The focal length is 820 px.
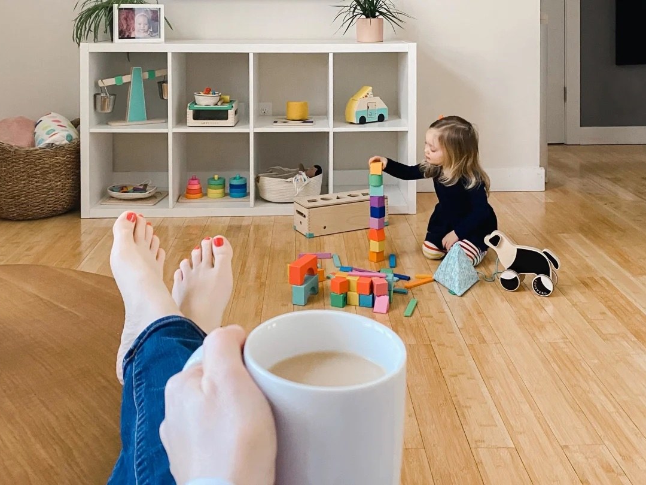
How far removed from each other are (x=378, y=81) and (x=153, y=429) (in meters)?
3.25

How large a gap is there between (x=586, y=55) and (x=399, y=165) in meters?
2.96

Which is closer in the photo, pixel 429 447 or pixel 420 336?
pixel 429 447

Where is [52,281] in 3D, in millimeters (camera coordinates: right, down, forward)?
(-437, 63, 1313)

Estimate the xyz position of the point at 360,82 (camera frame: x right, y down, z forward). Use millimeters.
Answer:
(172, -739, 3791)

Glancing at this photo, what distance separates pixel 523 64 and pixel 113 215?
198cm

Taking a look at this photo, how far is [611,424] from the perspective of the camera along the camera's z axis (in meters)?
1.51

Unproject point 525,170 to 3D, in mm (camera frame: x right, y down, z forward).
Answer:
(947, -335, 3866)

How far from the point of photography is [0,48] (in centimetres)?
360

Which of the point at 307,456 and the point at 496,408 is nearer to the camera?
the point at 307,456

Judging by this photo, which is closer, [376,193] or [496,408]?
[496,408]

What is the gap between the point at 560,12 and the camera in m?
5.19

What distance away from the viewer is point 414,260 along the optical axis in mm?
2704

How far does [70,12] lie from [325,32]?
1.14 m

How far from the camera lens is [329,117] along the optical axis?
11.0 ft

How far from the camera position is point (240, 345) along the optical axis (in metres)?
0.59

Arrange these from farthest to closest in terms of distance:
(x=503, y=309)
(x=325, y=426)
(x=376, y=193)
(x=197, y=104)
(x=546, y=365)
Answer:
(x=197, y=104), (x=376, y=193), (x=503, y=309), (x=546, y=365), (x=325, y=426)

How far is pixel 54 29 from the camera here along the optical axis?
11.8 feet

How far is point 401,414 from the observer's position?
1.85ft

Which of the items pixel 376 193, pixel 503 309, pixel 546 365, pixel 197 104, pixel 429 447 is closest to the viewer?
pixel 429 447

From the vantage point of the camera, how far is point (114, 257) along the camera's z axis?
4.06 ft

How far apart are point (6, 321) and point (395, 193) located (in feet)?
8.70

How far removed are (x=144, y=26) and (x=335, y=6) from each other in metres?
0.91
